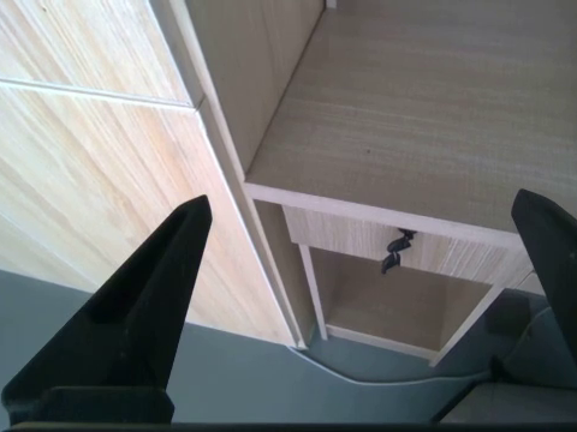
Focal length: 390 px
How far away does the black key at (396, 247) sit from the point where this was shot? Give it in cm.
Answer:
41.6
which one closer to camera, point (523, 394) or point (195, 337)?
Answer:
point (523, 394)
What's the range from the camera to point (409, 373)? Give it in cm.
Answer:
95.3
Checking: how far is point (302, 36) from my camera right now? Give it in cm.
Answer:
50.8
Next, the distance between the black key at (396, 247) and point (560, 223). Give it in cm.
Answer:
32.1
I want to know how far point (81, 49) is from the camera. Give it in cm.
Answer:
30.2
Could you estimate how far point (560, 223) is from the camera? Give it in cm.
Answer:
9.9
